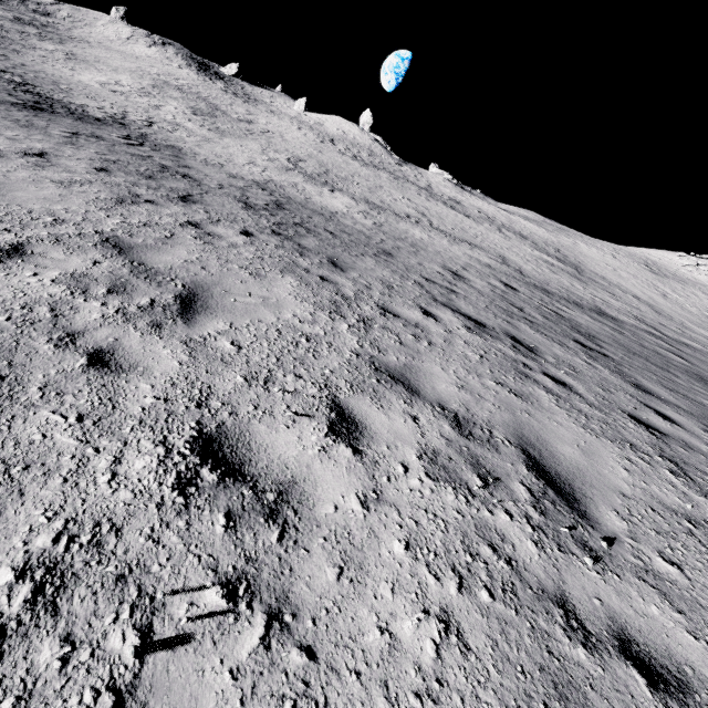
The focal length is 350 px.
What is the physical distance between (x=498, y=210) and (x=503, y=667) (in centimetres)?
5041

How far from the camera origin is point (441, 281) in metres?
10.0

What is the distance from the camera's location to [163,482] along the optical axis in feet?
6.88

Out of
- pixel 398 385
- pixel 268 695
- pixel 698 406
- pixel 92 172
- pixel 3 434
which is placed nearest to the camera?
pixel 268 695

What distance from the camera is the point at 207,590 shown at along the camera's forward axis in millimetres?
1690

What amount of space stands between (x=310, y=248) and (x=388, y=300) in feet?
8.96

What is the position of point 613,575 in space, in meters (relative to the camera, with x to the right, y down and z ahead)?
(1.81, 1.54, 2.46)

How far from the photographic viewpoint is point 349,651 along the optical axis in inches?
64.6

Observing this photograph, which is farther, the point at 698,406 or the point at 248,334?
the point at 698,406

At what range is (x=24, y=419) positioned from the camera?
2.20 meters

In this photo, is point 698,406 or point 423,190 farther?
point 423,190

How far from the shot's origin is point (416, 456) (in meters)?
2.93

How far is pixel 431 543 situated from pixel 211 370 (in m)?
2.24

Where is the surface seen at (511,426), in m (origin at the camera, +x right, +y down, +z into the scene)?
(1.70, 0.78, 3.81)

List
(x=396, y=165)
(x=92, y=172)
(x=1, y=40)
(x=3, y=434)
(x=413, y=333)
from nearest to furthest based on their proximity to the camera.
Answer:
1. (x=3, y=434)
2. (x=413, y=333)
3. (x=92, y=172)
4. (x=1, y=40)
5. (x=396, y=165)

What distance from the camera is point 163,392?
8.99 ft

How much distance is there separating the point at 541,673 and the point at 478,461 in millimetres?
1487

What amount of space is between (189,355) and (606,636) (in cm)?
358

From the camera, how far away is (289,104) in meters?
67.4

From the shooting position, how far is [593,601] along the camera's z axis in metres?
2.24

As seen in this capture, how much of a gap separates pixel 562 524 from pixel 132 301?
449cm

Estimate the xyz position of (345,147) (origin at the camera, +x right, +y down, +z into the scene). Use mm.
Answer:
(-1074, -26718, 45844)
